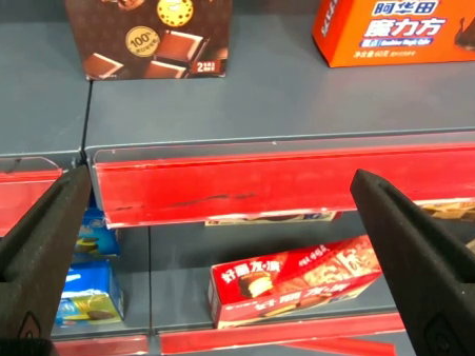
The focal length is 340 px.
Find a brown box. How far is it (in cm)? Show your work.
Location: (144, 38)
Opposite edges: (76, 40), (228, 40)
Size in the image = 228 − 76 = 152 px
Physical size ≈ 8.9 cm
Distance from the camera = focal length × physical size ÷ size in the image = 340 × 8.9 ÷ 152 = 19.9 cm
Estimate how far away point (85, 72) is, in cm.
21.7
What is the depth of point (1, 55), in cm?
23.9
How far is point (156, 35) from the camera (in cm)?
19.9
